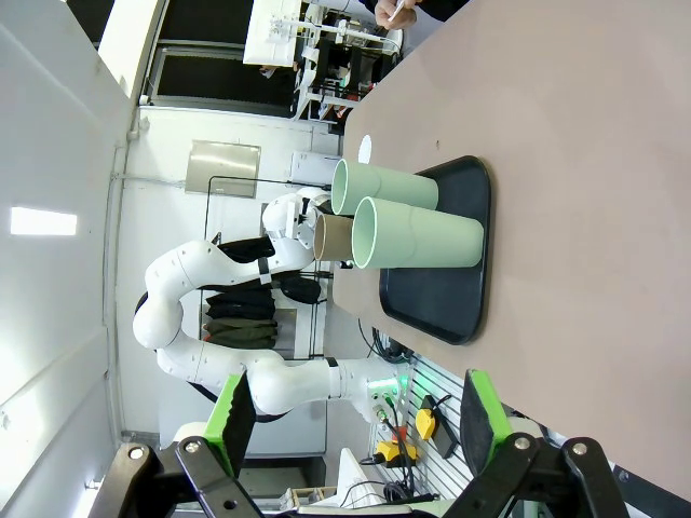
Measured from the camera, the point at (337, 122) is 4.01 m away.
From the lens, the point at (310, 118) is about 3.70 m away.
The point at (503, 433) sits 0.10 m from the camera.
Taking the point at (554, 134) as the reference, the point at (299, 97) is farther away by 2.82 m.
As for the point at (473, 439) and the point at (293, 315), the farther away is the point at (293, 315).
